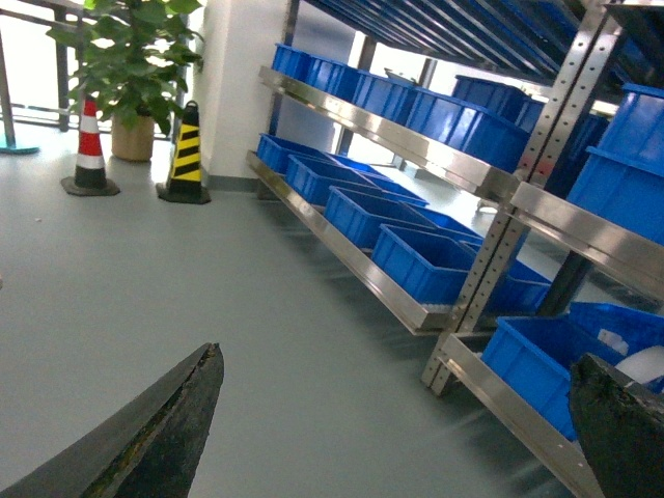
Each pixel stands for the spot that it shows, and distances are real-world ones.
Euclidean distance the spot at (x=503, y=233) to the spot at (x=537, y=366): 43.9 cm.
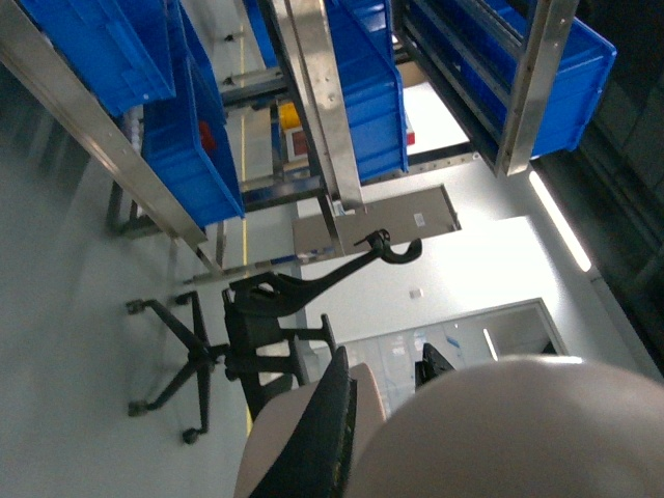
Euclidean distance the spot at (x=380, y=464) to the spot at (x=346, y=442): 1.3 cm.
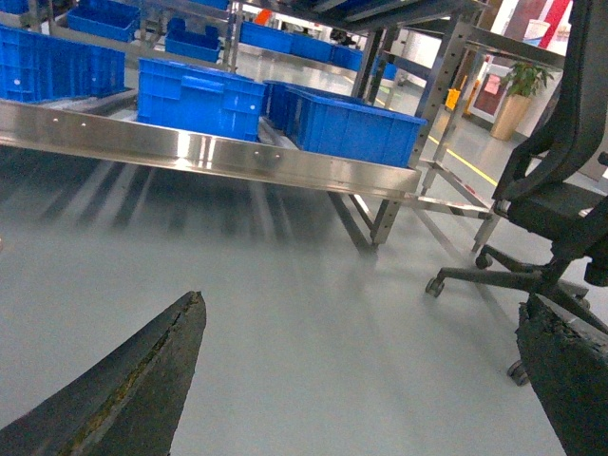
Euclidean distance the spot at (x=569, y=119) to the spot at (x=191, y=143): 97.7 cm.
